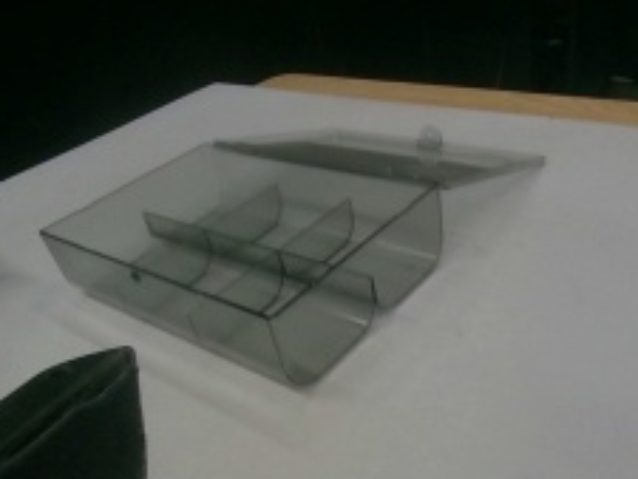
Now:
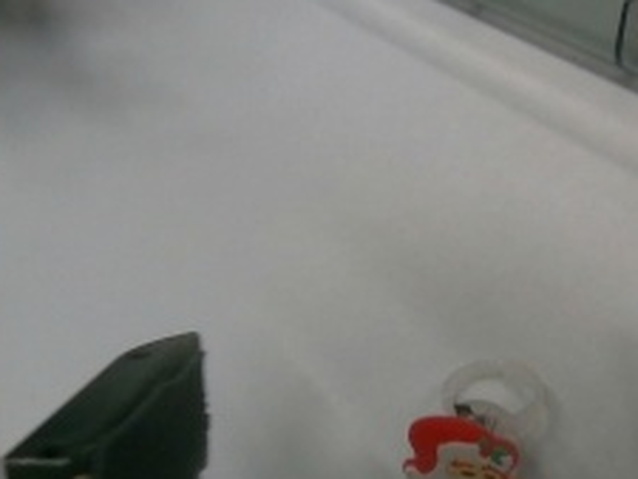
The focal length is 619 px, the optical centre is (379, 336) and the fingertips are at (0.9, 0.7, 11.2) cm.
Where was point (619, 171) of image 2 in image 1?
[198, 403]
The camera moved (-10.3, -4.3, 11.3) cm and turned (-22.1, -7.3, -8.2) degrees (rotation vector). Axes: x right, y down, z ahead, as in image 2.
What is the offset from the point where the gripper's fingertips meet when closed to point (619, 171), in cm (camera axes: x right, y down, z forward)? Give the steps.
Same point in image 1: (198, 403)
Lens distortion: small
Corrected for the turn = (198, 403) rotated by (22.1, 7.3, 8.2) degrees = (286, 140)
Parallax in x = 286 - 619 = -333 px
Pixels from centre = 286 - 379 = -93 px
Depth = (focal length * move right - pixels from centre * move ahead) / parallax = (619 * (-10.3) - (-93) * 11.3) / (-333) = (-6375.7 - (-1050.9)) / (-333) = -5324.8 / (-333) = 16.0 cm
Right of the camera = (x - centre x) * depth / focal length = (619 - 379) * 16.0 / 619 = 6.2 cm
Down from the camera = (y - centre y) * depth / focal length = (171 - 336) * 16.0 / 619 = -4.3 cm
From the fingertips = (right, down, depth) - fingertips = (6.2, -4.3, 16.0) - (0.9, 0.7, 11.2) = (5.3, -5.0, 4.8) cm
Between the fingers? no
